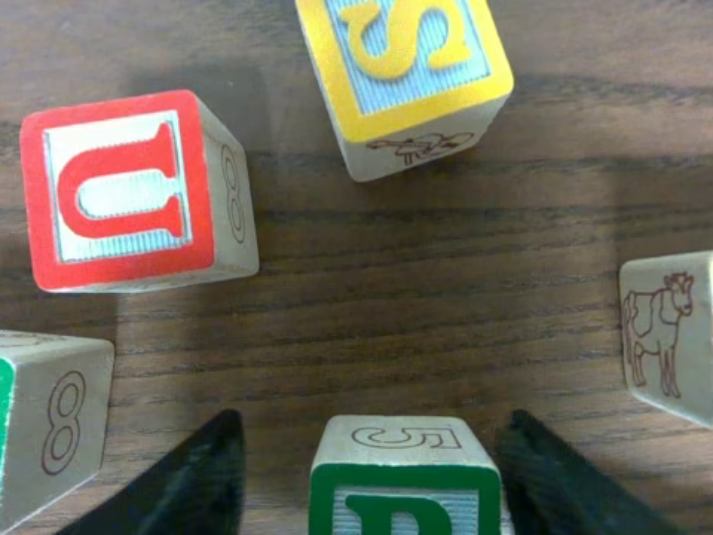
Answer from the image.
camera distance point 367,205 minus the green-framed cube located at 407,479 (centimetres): 3.4
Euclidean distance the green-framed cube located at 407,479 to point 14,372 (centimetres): 6.5
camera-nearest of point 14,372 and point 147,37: point 14,372
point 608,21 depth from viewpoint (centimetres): 10.8
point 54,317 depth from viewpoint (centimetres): 10.8
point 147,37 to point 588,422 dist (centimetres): 13.1
